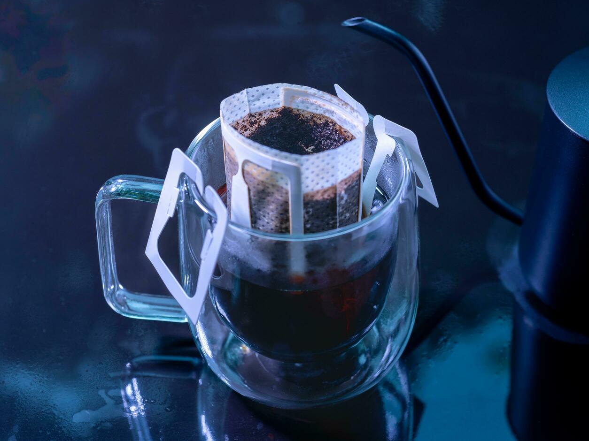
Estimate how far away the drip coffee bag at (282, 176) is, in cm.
77.4
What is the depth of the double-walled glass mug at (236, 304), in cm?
80.7
